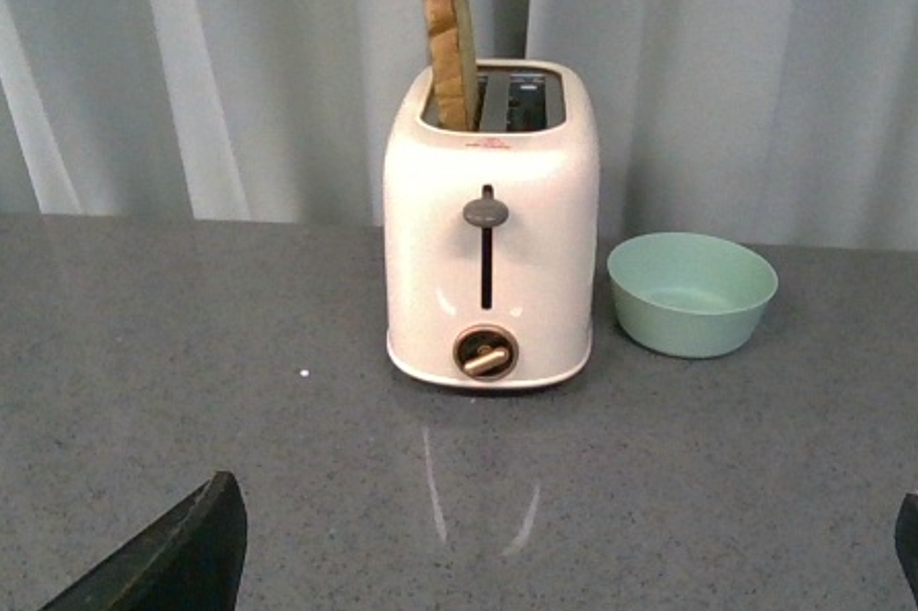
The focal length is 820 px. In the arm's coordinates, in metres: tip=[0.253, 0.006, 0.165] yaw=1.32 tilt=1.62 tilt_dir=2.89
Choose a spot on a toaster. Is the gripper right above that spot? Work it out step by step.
Toaster: at (488, 208)
Going straight down, the gripper lands: below the picture
Offset right in the picture ≈ -0.008 m
Offset up in the picture ≈ 0.336 m
Picture right, in the arm's axes = (cos(yaw), sin(yaw)) = (cos(1.32), sin(1.32)) = (0.248, 0.969)
Picture up, in the arm's axes = (-sin(yaw), cos(yaw)) = (-0.969, 0.248)
Move = offset right × picture right + offset up × picture up = -0.008 × (0.248, 0.969) + 0.336 × (-0.969, 0.248) = (-0.328, 0.076) m
Target = tip + move = (0.253, 0.006) + (-0.328, 0.076) = (-0.075, 0.082) m
Length of the move = √((-0.328)² + 0.076²) = 0.337 m
Lined up (within 0.02 m)? 0.337 ≥ 0.02, so no
